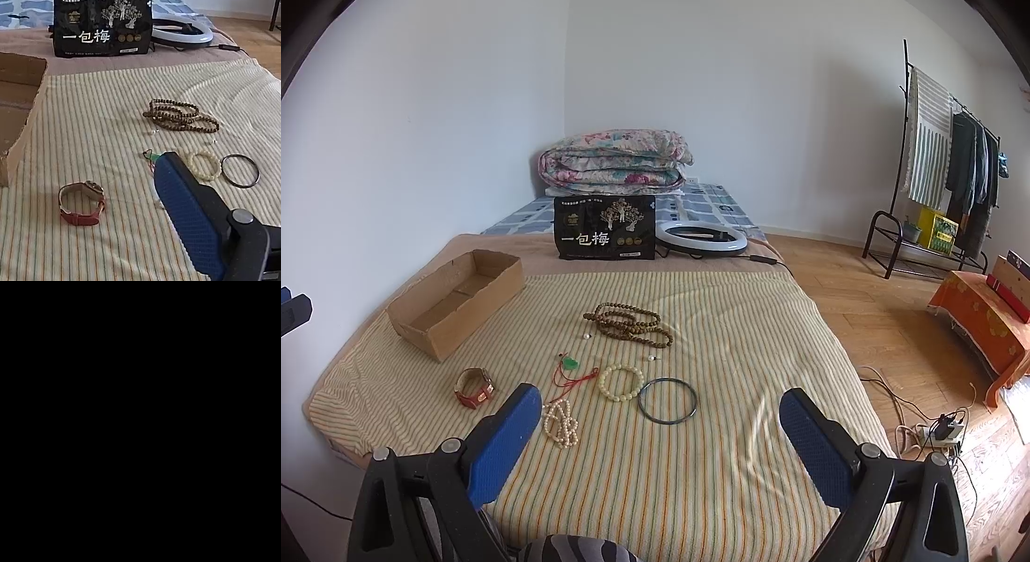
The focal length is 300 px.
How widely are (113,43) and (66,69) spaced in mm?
136

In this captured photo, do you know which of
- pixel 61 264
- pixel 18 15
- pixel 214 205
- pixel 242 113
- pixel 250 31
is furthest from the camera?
pixel 250 31

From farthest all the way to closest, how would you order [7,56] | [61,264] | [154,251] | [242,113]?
[242,113] → [7,56] → [154,251] → [61,264]

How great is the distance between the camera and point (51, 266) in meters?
0.30

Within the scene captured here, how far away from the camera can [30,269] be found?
0.954 feet

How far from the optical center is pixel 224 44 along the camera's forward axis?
828 mm

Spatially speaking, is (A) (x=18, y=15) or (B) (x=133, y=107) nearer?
(B) (x=133, y=107)

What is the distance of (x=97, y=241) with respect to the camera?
13.25 inches

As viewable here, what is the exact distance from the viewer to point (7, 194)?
0.35 meters

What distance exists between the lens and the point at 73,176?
15.73 inches

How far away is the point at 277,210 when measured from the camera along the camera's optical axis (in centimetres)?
41.0

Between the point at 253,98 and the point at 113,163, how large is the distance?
36.5 centimetres

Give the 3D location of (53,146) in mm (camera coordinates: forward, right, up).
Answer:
(434, -128, -9)

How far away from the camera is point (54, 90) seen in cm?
53.7

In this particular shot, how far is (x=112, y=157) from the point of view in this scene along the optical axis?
43.8 cm

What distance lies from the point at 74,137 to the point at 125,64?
282 millimetres

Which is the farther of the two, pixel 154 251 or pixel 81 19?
pixel 81 19

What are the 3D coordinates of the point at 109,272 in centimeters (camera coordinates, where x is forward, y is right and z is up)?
(31.0, -2.4, -14.9)

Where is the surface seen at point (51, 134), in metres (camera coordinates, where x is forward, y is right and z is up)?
(0.450, -0.137, 0.008)

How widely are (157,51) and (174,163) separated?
67.2cm

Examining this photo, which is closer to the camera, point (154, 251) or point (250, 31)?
point (154, 251)

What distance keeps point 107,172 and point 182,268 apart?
0.17m

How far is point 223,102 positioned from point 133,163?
263 millimetres
